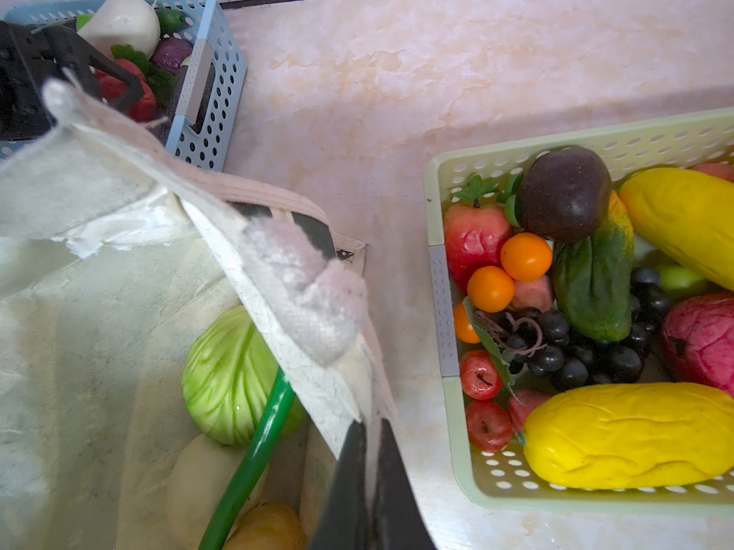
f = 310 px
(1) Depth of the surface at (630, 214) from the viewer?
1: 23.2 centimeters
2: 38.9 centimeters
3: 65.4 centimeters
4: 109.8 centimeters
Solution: 1
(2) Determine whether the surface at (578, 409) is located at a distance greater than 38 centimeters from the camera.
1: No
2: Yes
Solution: 1
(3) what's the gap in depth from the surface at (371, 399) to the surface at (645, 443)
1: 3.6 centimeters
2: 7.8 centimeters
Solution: 2
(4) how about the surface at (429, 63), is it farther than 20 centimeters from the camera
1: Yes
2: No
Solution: 1
